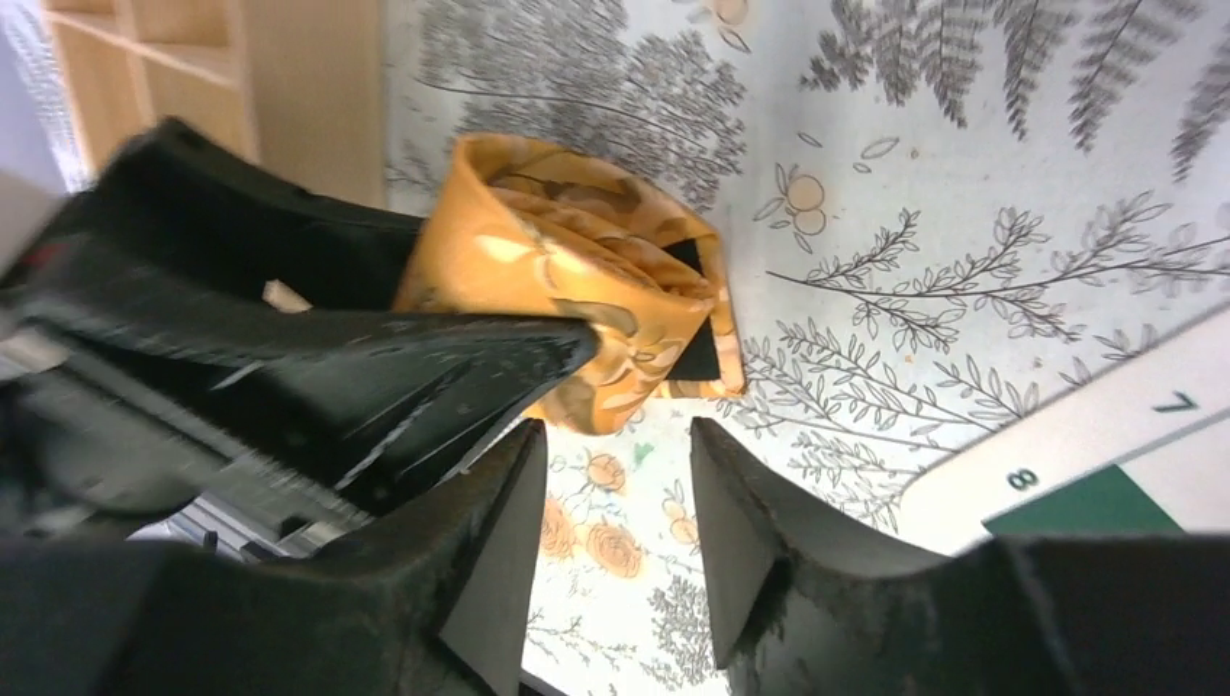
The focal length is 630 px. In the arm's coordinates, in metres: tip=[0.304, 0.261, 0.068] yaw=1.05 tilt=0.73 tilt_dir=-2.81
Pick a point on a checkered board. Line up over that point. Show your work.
Checkered board: pixel (1108, 464)
Where the gripper would land: (731, 345)
Error right in the image ≈ 0.100 m
Error up in the image ≈ -0.010 m
Image right, in the arm's axes = (cos(yaw), sin(yaw)) = (cos(1.05), sin(1.05)) = (0.498, 0.867)
Image up, in the arm's axes = (-sin(yaw), cos(yaw)) = (-0.867, 0.498)
Move = error right * image right + error up * image up = 0.100 * (0.498, 0.867) + (-0.010) * (-0.867, 0.498) = (0.058, 0.082) m
New position = tip + move = (0.304, 0.261) + (0.058, 0.082) = (0.362, 0.343) m
Distance to move = sqrt(0.058^2 + 0.082^2) = 0.100 m
Lined up already (within 0.02 m)? 0.100 >= 0.02, so no
